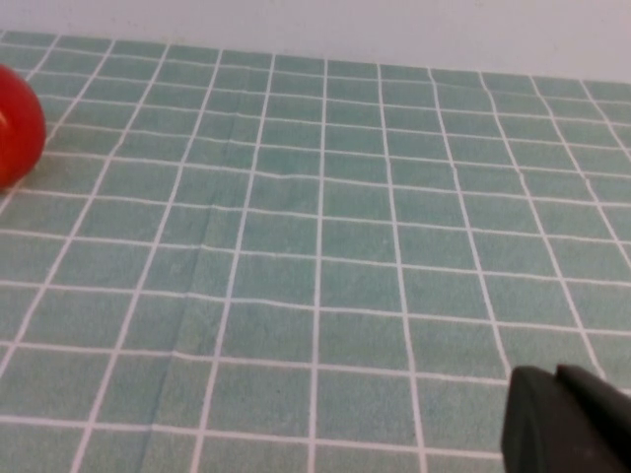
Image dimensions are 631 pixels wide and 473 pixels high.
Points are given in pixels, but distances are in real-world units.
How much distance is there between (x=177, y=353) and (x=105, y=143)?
0.190 m

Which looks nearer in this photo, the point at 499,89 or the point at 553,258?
the point at 553,258

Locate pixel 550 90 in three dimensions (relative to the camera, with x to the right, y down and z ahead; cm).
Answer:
(21.5, -13.6, 53.2)

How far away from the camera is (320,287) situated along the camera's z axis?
33.4 centimetres

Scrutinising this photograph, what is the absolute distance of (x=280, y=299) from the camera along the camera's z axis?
12.76 inches

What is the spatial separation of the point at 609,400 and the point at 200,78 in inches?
17.84

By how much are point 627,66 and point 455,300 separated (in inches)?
13.80

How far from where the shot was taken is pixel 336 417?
0.275 meters

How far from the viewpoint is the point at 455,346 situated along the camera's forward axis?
0.312 meters

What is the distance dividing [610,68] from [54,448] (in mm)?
541

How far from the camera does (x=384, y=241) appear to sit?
1.203 ft

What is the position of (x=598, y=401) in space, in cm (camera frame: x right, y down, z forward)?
(4.7, 2.5, 9.6)

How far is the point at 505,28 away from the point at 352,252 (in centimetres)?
29.3

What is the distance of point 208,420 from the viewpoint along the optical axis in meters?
0.268

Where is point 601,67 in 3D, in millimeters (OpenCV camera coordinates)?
(267, -160, 545)

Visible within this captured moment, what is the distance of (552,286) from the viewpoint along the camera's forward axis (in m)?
0.351

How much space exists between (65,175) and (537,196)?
316 mm

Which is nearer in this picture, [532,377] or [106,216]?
[532,377]

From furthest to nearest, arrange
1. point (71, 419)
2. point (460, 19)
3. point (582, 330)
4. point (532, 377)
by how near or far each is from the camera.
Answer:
point (460, 19) > point (582, 330) > point (71, 419) > point (532, 377)

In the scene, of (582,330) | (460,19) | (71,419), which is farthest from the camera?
(460,19)

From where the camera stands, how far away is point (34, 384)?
272 mm

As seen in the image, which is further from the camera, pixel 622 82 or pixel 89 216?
pixel 622 82

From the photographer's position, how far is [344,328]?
1.029 ft
